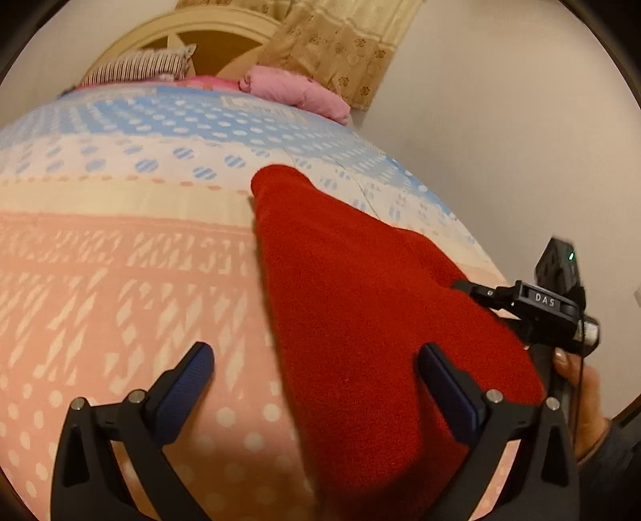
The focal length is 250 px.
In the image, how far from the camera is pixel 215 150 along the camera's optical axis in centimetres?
30.7

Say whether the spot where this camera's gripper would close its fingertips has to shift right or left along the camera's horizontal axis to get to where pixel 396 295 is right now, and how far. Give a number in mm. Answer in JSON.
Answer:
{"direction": "right", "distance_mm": 54}

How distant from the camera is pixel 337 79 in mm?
1238

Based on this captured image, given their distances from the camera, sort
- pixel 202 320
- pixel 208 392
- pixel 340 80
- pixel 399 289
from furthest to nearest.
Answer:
1. pixel 340 80
2. pixel 399 289
3. pixel 202 320
4. pixel 208 392

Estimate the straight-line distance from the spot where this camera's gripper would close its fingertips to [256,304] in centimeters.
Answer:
5.0

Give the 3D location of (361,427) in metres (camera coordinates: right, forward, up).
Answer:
(0.020, 0.086, -0.064)

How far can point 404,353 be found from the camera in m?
0.115

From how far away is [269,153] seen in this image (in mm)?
367

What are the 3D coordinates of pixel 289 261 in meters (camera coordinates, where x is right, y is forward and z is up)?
(-0.015, 0.152, 0.007)

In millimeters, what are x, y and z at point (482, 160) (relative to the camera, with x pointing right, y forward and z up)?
(1013, 1087, 680)

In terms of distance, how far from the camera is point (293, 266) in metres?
0.150

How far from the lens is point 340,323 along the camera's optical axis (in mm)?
123

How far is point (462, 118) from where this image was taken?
1157 mm

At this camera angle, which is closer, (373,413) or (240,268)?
(373,413)

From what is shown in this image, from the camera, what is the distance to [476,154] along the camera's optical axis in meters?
1.118

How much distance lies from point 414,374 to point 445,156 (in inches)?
67.70

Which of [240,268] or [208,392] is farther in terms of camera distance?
[240,268]

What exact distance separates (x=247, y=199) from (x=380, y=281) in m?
0.170

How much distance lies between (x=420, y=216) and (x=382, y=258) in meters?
0.320

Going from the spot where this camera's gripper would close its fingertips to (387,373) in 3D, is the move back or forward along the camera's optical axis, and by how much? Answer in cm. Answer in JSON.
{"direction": "back", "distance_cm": 2.6}

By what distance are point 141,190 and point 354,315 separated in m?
0.232

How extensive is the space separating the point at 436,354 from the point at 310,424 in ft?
0.215

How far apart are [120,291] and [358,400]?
15.2 cm

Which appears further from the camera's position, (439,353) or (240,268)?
(240,268)

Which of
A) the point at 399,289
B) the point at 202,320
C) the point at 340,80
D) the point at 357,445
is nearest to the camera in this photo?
the point at 357,445

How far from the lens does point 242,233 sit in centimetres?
20.8

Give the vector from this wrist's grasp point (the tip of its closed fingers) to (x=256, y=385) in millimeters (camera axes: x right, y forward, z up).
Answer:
(-31, -10, -26)
